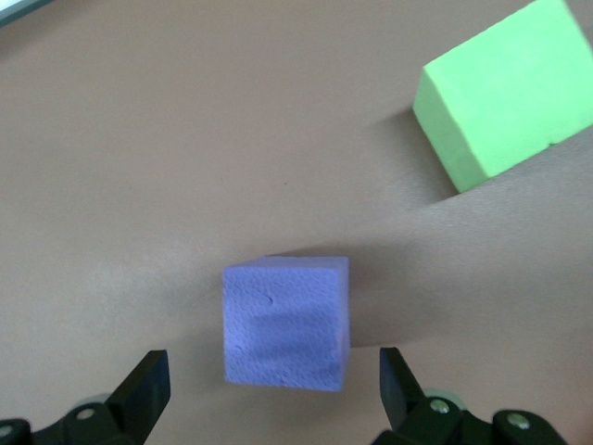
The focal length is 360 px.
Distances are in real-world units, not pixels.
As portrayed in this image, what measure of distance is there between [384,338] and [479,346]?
0.054 metres

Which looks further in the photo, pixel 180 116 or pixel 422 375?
pixel 180 116

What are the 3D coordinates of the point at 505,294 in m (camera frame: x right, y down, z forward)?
(0.120, 0.041, 0.207)

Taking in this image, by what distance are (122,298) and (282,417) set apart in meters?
0.142

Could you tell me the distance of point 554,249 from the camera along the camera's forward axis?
0.202 metres

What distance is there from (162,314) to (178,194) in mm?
87

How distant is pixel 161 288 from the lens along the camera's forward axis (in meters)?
0.256

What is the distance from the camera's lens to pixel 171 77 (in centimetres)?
25.9

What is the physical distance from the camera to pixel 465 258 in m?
0.213

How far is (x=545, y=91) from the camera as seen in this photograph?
0.496ft

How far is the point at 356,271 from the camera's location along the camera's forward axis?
226 mm

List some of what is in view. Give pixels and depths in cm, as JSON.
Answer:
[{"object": "purple block", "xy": [285, 322], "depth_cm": 16.3}]

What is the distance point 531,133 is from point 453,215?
7.1 centimetres

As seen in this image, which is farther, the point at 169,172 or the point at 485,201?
the point at 169,172

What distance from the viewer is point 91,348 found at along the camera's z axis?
26.7 cm

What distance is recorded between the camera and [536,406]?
20.2 cm

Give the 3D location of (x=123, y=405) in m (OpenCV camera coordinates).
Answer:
(-0.056, 0.058, 0.113)

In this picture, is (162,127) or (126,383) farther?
(162,127)
